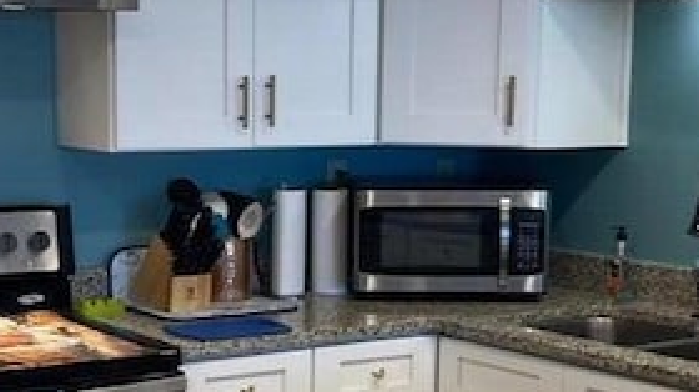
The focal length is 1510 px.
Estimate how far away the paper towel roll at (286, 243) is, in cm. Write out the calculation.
Edges: (288, 188), (288, 299)
Actual size ≈ 30.3 cm
Size in the image = 299 - 188 = 111 px
Distance = focal length × actual size / size in the image = 1510 × 30.3 / 111 = 412.2 cm
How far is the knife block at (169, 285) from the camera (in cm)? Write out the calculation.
Edges: (132, 278), (215, 278)
Actual size ≈ 21.6 cm
Size in the image = 215 - 132 = 83 px
Distance = focal length × actual size / size in the image = 1510 × 21.6 / 83 = 393.0 cm
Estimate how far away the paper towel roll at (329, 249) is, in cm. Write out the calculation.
Edges: (329, 186), (329, 298)
Actual size ≈ 30.8 cm
Size in the image = 298 - 186 = 112 px
Distance = focal length × actual size / size in the image = 1510 × 30.8 / 112 = 415.2 cm
